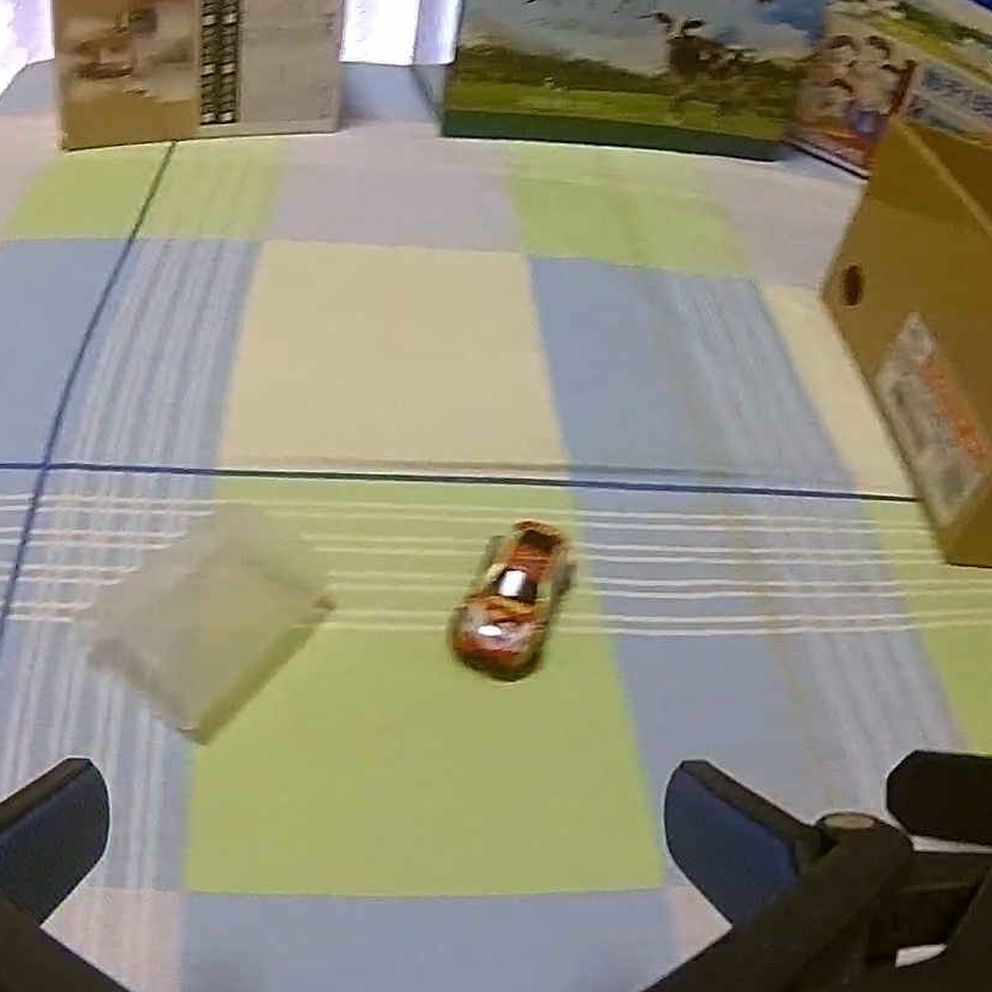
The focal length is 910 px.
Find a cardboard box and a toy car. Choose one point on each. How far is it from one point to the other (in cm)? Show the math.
Cardboard box: at (194, 21), depth ≈ 46.7 cm
Toy car: at (498, 629), depth ≈ 30.3 cm
Difference in the image plane ≈ 37.5 cm
Depth difference = 46.7 - 30.3 = 16.4 cm
Distance = √(difference in the image plane² + depth difference²) = √(37.5² + 16.4²) = 40.9 cm
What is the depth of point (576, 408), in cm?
40.2
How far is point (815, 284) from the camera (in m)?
0.505
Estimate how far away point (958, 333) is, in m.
0.355
